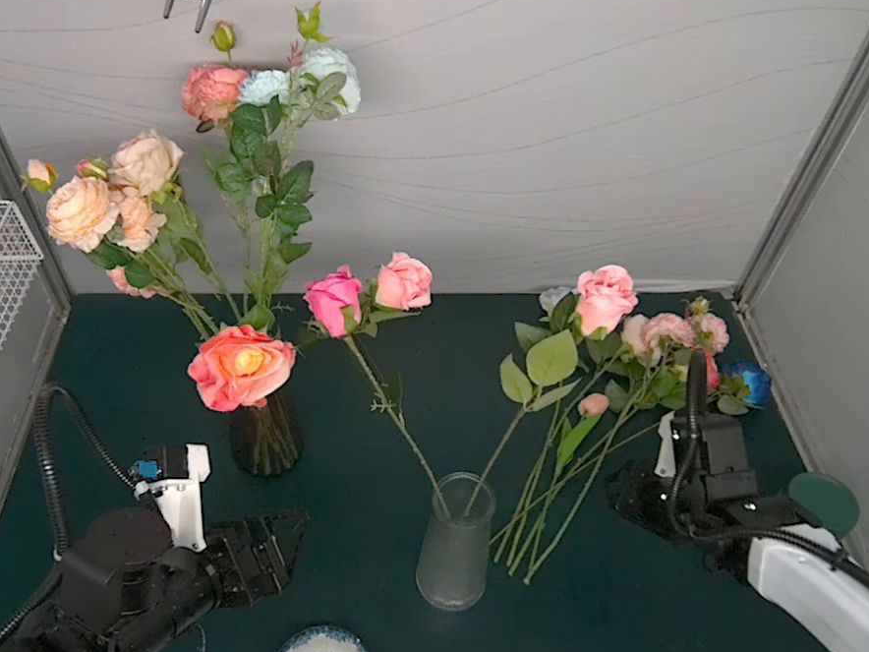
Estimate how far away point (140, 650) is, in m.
0.557
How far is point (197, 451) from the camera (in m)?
0.624
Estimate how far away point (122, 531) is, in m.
0.503
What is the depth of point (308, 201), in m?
0.821
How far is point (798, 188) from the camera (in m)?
1.098
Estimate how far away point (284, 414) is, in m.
0.970
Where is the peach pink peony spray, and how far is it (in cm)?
(119, 206), 72.1 cm
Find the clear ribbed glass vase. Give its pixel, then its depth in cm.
(454, 551), 85.6 cm
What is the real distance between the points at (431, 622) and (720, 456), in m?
0.412
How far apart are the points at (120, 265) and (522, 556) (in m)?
0.605
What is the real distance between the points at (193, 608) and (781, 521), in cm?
49.8
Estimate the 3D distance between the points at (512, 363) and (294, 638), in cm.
40.5
